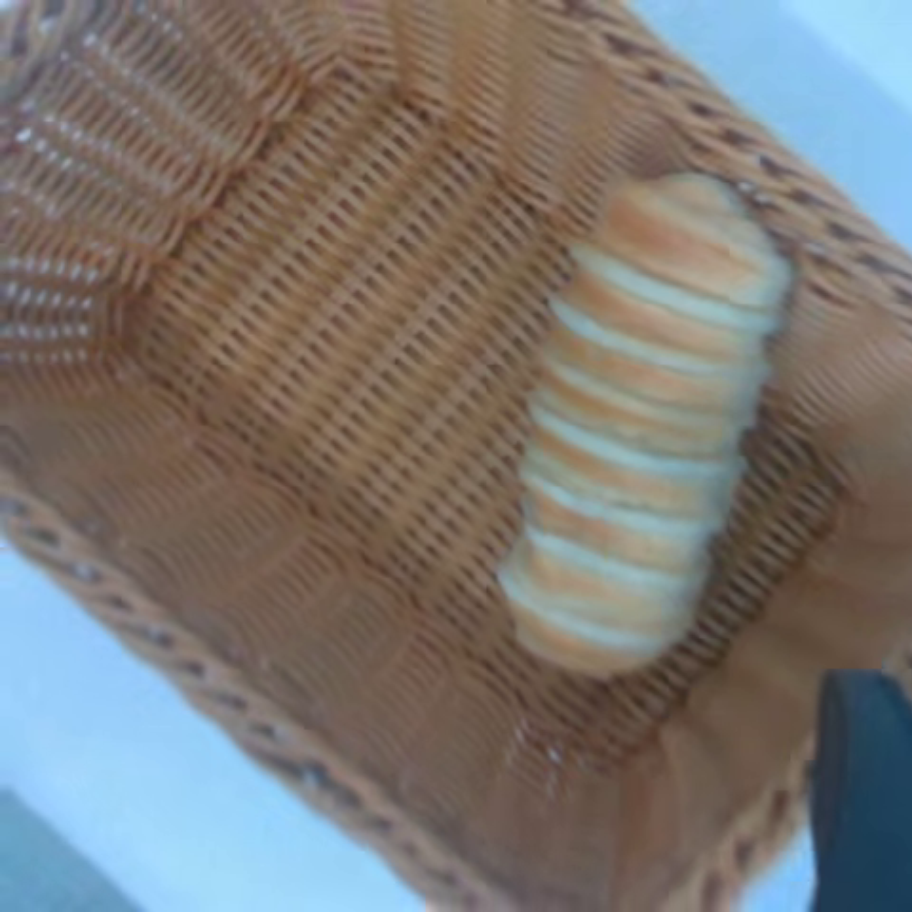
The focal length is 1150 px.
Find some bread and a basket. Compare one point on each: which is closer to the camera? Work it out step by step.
Bread: pixel (646, 426), depth ≈ 30.6 cm
Basket: pixel (228, 284), depth ≈ 38.2 cm
Comparison: 30.6 < 38.2
Closer to the camera: bread
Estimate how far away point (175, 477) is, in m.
0.353
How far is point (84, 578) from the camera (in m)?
0.303
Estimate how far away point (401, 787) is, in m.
0.311
